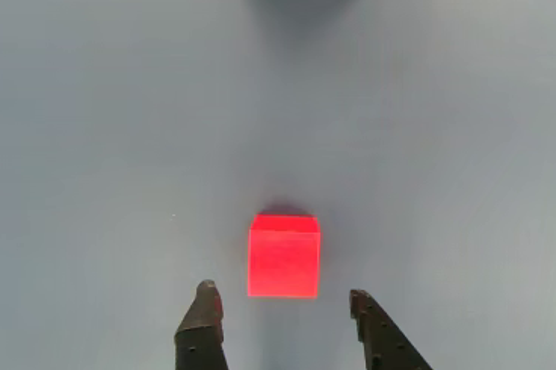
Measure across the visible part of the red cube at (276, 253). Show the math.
Physical size ≈ 3.1 cm
Endpoints: (248, 253), (319, 253)
Apparent size = 319 − 248 = 71 px
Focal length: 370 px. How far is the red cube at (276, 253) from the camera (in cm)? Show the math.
Distance = focal length × physical size / apparent size = 370 × 3.1 / 71 = 16.2 cm
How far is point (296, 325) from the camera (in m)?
0.20
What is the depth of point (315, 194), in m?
0.19
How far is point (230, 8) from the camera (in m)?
0.18
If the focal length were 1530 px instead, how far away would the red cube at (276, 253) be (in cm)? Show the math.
Distance = focal length × physical size / apparent size = 1530 × 3.1 / 71 = 66.8 cm
